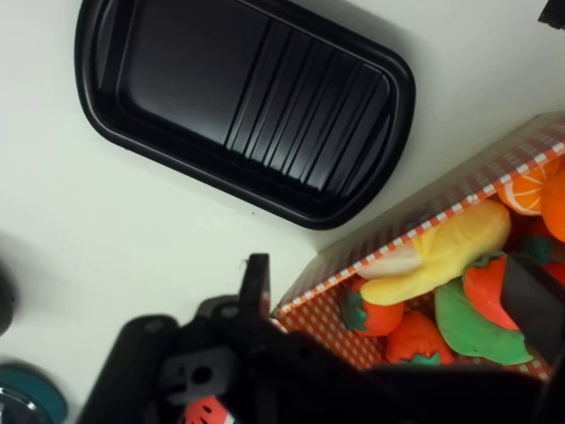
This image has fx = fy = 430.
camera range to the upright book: no upright book visible
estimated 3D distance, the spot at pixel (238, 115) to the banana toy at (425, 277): 198 mm
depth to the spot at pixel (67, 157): 404 mm
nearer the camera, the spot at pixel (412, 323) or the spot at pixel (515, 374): the spot at pixel (515, 374)
